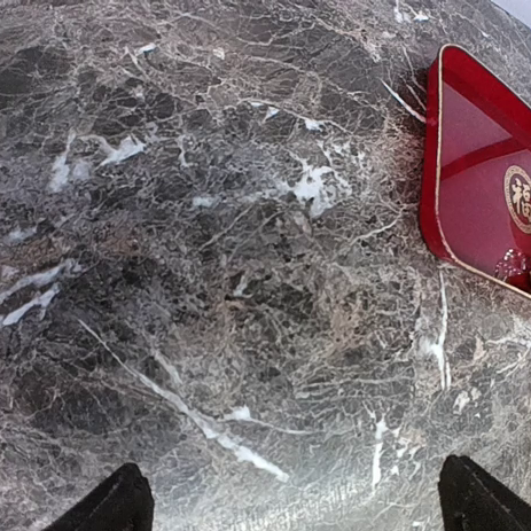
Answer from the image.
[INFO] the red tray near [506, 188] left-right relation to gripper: right
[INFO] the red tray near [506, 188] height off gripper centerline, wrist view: 0.041 m up
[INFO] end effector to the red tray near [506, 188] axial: 0.207 m
